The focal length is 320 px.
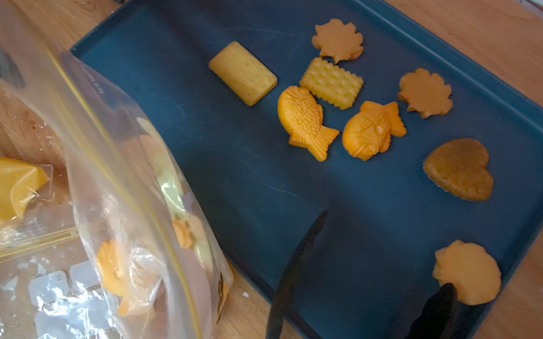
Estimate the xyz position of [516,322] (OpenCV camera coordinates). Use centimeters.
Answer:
(17.5, 10.7, 27.1)

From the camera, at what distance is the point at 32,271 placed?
0.208 m

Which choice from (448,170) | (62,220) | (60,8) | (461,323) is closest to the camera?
(62,220)

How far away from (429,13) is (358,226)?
0.229m

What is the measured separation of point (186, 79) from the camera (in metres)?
0.294

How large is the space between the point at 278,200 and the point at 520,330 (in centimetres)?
19.4

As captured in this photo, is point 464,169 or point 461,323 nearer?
point 461,323

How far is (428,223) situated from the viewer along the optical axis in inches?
11.08

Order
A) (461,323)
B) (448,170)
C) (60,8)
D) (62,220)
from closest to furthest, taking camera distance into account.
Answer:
(62,220), (461,323), (448,170), (60,8)

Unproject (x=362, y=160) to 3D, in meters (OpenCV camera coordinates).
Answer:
(0.072, -0.006, 0.292)

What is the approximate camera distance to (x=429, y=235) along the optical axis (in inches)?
10.94

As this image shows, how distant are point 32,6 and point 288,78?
0.272 m

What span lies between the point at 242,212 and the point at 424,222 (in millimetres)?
144

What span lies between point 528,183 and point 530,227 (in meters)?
0.039

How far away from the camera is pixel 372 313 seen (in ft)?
0.814

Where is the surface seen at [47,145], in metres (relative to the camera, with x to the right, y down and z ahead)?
(-0.197, -0.021, 0.253)

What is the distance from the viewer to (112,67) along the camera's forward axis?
0.942 feet

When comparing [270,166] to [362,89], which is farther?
[362,89]

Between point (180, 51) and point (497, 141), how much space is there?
28.7 centimetres

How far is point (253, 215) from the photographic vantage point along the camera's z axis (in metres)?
0.258

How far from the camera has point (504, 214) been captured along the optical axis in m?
0.296

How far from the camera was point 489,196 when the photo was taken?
0.289m

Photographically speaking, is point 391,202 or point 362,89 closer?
point 391,202
